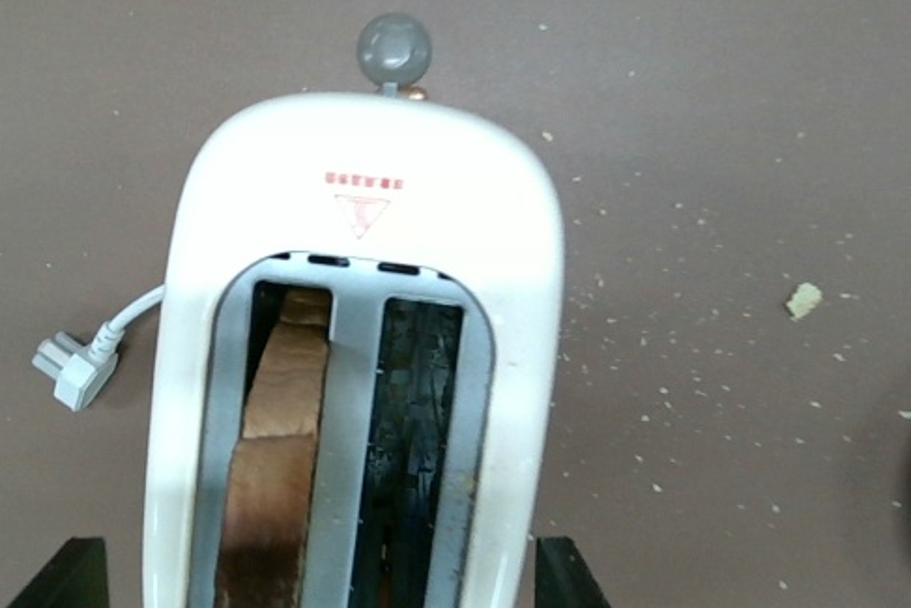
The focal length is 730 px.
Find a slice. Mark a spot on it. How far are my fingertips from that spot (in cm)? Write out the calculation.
Where the fingertips would meet: pixel (323, 553), depth: about 16.4 cm
Slice: pixel (275, 517), depth: about 16.3 cm
Ahead = object depth - fingertip depth = 16.3 - 16.4 = -0.1 cm
Right of the fingertips: about -1.1 cm
Down from the fingertips: about -0.9 cm
Distance = sqrt(ahead^2 + right^2 + down^2) = sqrt((-0.1)^2 + (-1.1)^2 + (-0.9)^2) = 1.4 cm
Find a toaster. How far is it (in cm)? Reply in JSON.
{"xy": [358, 216], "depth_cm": 22.1}
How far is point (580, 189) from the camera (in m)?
0.38
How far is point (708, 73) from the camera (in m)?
0.36
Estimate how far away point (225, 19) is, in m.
0.37
